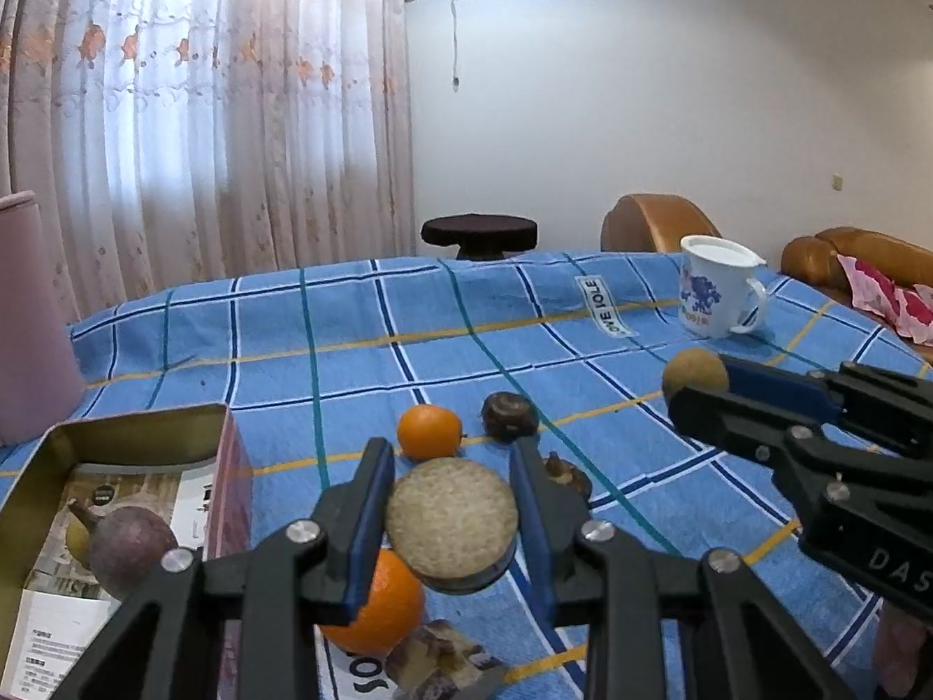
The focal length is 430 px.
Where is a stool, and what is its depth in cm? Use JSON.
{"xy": [478, 233], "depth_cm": 206.0}
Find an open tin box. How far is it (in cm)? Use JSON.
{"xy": [114, 431], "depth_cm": 21.4}
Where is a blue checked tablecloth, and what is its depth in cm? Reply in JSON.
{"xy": [337, 346], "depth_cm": 39.5}
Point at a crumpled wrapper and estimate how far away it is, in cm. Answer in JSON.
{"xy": [442, 667], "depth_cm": 11.0}
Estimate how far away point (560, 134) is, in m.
2.275
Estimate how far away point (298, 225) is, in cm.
155.5
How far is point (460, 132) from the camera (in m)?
2.393
